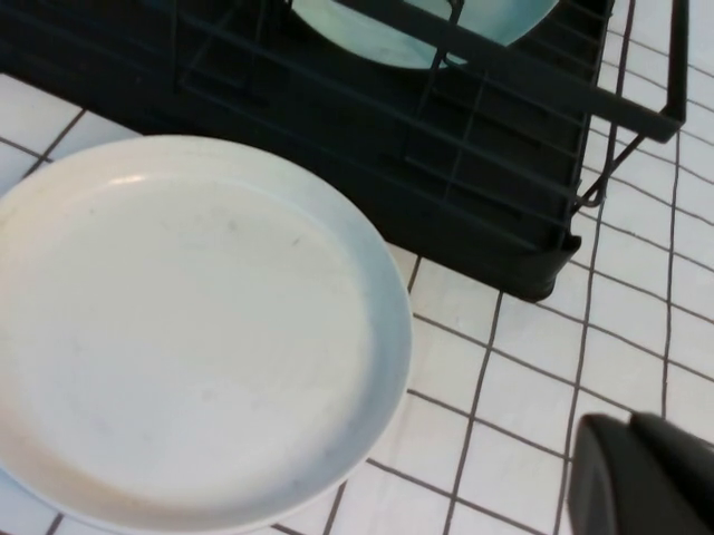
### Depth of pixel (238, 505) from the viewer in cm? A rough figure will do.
around 29 cm

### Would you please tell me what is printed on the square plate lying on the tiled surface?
The plate on the tiled surface is actually round, and it looks plain white with no print on it.

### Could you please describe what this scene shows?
A round white plate lies on a white surface with a dark grid pattern, next to a black rack with thin bars. Another pale, rounded dish is partly visible in the rack at the top. A blurry dark shape, possibly part of the gripper, shows in the bottom right corner.

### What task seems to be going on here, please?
It looks like dishes are being placed into or taken out of a rack, though the direction isn't clear.

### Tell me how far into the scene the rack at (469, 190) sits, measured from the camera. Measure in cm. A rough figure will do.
around 41 cm

